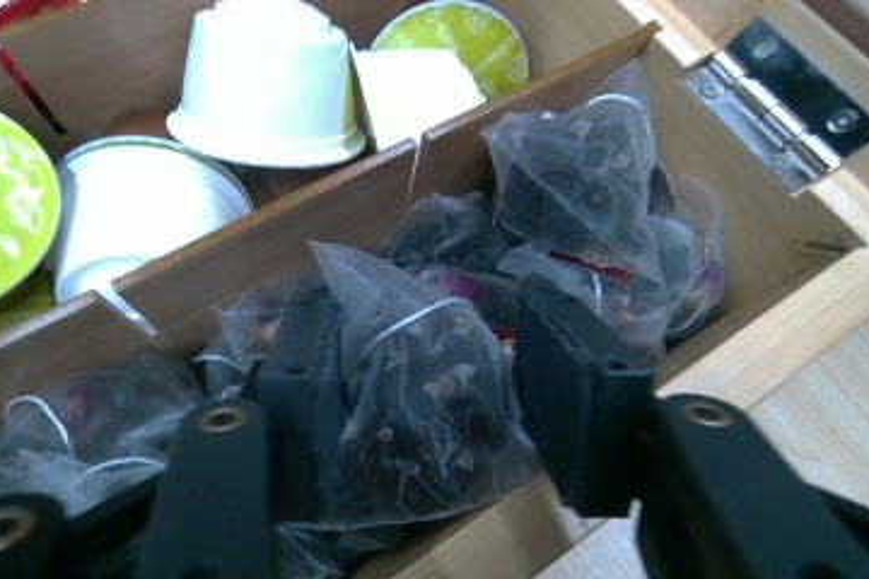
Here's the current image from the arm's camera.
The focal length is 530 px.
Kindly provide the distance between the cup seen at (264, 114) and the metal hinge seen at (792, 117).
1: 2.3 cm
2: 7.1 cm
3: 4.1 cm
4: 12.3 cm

4

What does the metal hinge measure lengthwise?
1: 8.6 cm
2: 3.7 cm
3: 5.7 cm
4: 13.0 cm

2

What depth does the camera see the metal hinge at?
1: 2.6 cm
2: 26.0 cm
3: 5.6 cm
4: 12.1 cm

4

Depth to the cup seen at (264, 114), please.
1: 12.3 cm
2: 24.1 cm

1

